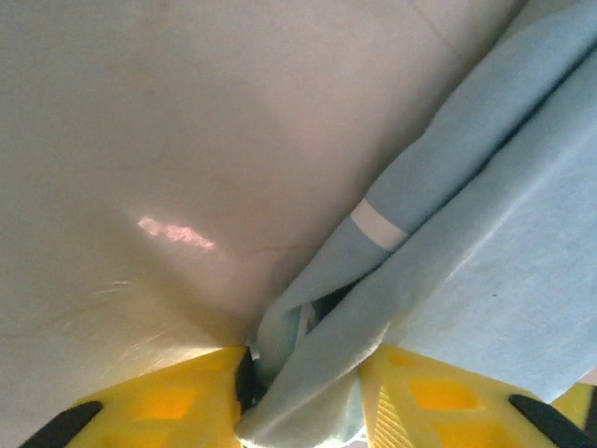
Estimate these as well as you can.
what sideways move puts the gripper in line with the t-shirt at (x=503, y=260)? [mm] 56 mm to the right.
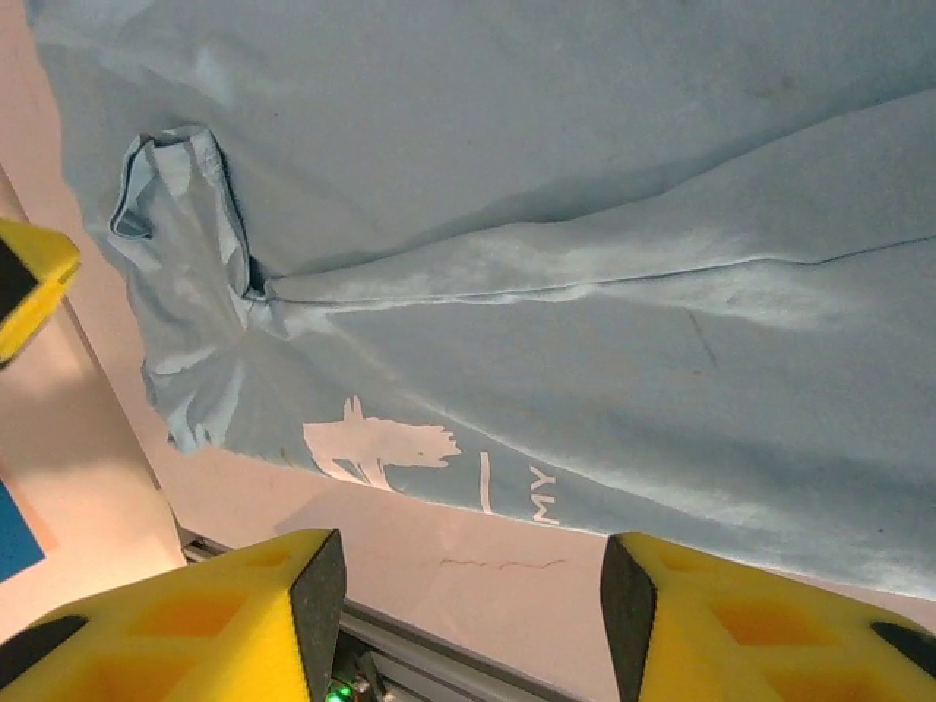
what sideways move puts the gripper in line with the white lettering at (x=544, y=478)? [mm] 31 mm to the right.
